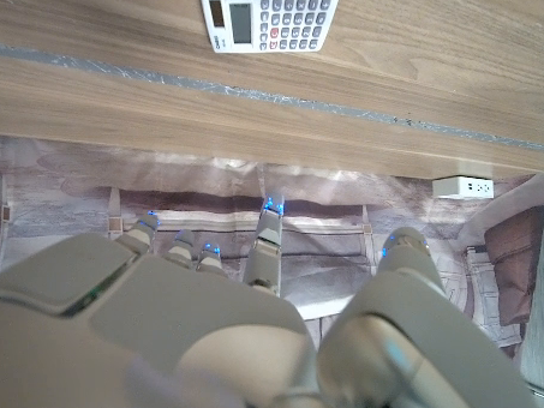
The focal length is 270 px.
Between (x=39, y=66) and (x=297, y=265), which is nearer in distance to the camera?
(x=39, y=66)

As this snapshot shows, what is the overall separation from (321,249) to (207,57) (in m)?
0.474

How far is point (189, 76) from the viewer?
257 millimetres

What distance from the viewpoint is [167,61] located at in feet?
0.770

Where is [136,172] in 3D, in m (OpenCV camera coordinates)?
(-0.245, -0.052, 0.459)

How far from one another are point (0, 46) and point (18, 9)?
0.194 feet

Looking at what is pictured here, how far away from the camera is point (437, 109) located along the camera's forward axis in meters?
0.357

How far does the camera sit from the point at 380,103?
0.334 metres

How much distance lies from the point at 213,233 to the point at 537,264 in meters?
0.906

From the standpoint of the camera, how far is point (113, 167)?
44.4cm

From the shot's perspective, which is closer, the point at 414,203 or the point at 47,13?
the point at 47,13

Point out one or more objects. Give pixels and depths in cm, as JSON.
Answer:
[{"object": "calculator", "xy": [270, 16], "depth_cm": 18.2}]

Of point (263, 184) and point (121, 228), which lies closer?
point (121, 228)

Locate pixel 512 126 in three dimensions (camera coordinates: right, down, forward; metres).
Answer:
(0.332, -0.099, 0.419)

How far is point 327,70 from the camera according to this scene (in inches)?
10.30

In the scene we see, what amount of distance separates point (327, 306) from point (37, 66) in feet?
1.874

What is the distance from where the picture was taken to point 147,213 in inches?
17.49

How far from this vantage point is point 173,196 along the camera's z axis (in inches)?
18.72
